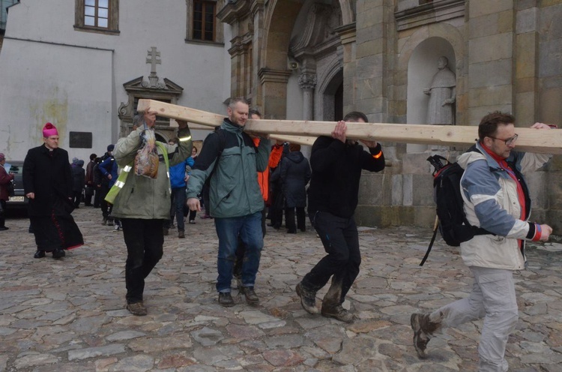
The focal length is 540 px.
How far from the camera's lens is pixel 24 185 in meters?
7.25

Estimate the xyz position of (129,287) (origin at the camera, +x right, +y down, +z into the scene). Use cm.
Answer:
(-131, 88, 466)

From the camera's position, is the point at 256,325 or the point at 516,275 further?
the point at 516,275

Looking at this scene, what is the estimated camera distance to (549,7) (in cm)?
868

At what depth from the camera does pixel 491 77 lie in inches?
359

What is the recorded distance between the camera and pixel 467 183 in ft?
10.1

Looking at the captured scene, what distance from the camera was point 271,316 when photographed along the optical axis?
4.57m

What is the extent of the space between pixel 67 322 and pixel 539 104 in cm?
784

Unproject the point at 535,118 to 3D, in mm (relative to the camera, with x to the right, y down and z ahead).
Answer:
(4149, -1106, 8805)

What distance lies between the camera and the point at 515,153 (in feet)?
10.9

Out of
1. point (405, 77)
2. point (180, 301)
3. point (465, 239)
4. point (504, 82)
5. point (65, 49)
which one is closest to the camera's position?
point (465, 239)

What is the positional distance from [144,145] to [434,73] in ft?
27.2

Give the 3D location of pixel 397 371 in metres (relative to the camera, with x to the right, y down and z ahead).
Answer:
(0.74, 1.17, 3.42)

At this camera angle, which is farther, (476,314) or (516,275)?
(516,275)

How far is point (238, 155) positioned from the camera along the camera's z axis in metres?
4.75

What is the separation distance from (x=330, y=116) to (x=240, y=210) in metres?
12.2

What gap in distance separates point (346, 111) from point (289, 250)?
480cm

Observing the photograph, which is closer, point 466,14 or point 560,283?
point 560,283

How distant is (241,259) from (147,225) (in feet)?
4.06

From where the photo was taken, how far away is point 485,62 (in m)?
9.20

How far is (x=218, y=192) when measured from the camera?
469 cm

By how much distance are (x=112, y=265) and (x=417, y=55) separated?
7.53 meters

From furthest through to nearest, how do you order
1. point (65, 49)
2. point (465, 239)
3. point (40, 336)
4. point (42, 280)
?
point (65, 49) → point (42, 280) → point (40, 336) → point (465, 239)
